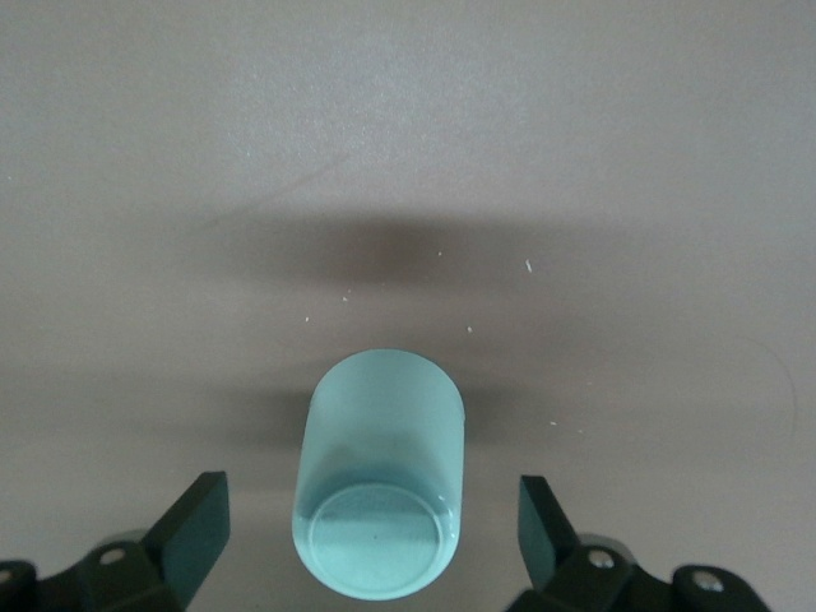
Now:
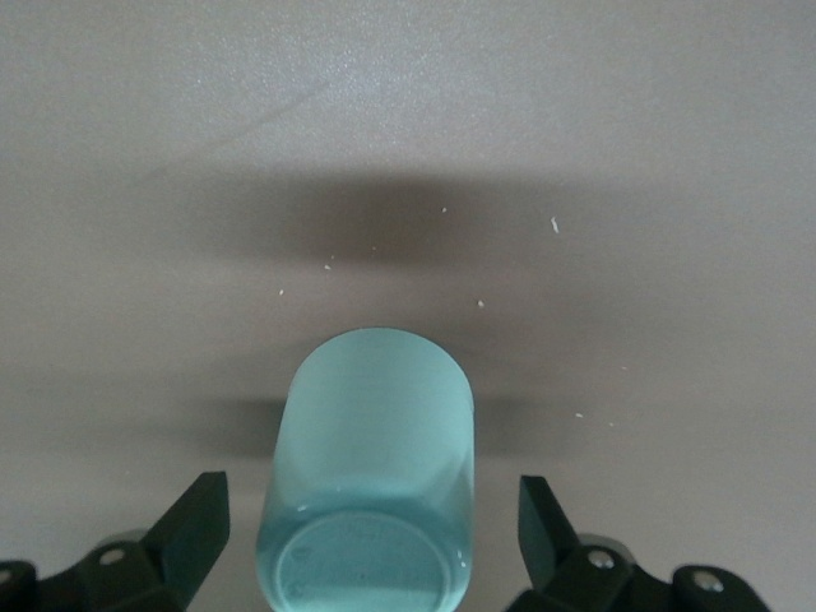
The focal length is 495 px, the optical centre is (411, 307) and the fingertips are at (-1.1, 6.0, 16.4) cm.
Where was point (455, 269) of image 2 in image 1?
[449, 301]
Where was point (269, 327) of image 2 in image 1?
[296, 348]
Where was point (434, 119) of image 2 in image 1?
[431, 183]
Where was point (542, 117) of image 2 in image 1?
[517, 182]
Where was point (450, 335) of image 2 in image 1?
[445, 355]
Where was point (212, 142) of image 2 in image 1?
[256, 200]
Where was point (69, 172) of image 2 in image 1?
[142, 223]
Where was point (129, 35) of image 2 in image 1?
[196, 120]
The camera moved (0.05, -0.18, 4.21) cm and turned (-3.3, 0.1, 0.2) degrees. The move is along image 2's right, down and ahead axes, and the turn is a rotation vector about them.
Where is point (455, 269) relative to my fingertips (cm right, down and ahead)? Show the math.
Match in image 1: (449, 301)
Lens distortion: small
With the camera's turn undone = (449, 301) rotated by (3.3, -0.1, -0.2) degrees = (448, 272)
Shift in x = 448 - 455 = -7 px, too small to triangulate
Depth by eye ≈ 18.4 cm
Right of the camera = (x - centre x) × depth / focal length = (455 - 411) × 18.4 / 495 = 1.6 cm
Down from the camera = (y - centre y) × depth / focal length = (269 - 307) × 18.4 / 495 = -1.4 cm
From the fingertips = (right, down, depth) - fingertips = (1.6, -1.4, 18.4) - (-1.1, 6.0, 16.4) = (2.7, -7.4, 2.0) cm
Would the fingertips close on that exact spot? no
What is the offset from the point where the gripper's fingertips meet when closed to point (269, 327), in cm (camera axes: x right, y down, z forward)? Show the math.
Match in image 1: (296, 348)
Lens distortion: small
With the camera's turn undone = (296, 348) rotated by (3.3, -0.1, -0.2) degrees = (296, 320)
Shift in x = 296 - 269 = 27 px
Pixels from centre = 296 - 411 = -115 px
Depth = (focal length × move right - pixels from centre × move ahead) / shift = (495 × 0.05 - (-115) × 4.21) / 27 = (24.75 - (-484.15)) / 27 = 508.9 / 27 = 18.8 cm
Right of the camera = (x - centre x) × depth / focal length = (269 - 411) × 18.8 / 495 = -5.4 cm
Down from the camera = (y - centre y) × depth / focal length = (327 - 307) × 18.8 / 495 = 0.8 cm
From the fingertips = (right, down, depth) - fingertips = (-5.4, 0.8, 18.8) - (-1.1, 6.0, 16.4) = (-4.3, -5.2, 2.4) cm
Would the fingertips close on that exact spot? no
